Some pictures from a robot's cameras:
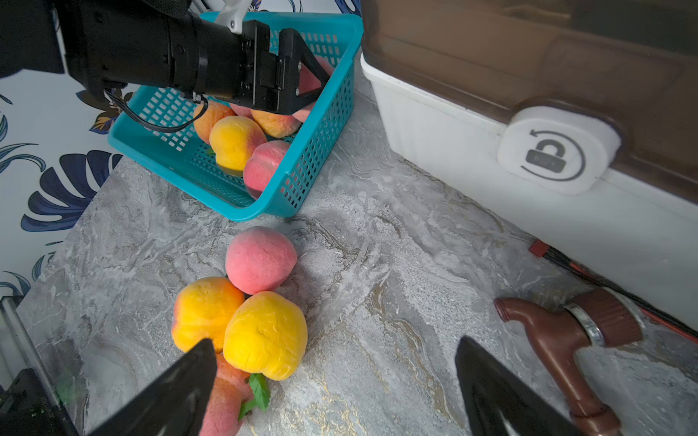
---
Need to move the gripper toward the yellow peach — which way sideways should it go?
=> left
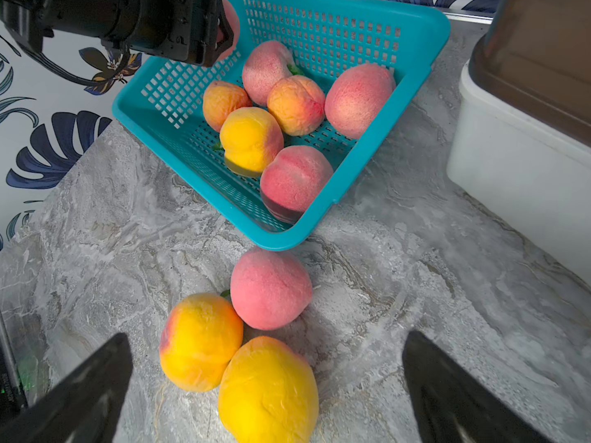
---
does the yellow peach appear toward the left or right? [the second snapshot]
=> left
